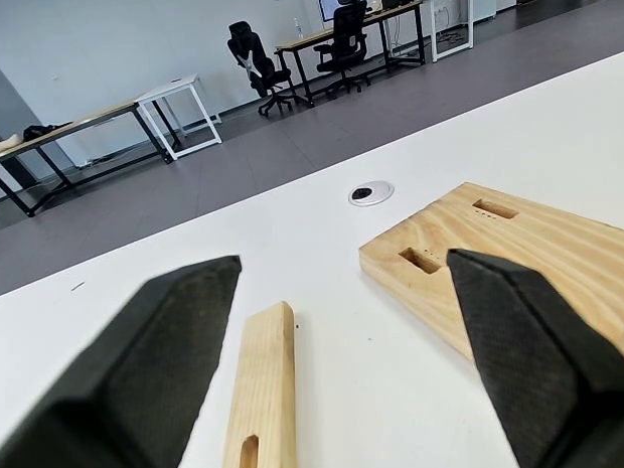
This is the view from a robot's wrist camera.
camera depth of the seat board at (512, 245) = 21.2 centimeters
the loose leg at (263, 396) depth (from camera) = 18.5 centimeters
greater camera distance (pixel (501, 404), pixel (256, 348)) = pixel (256, 348)
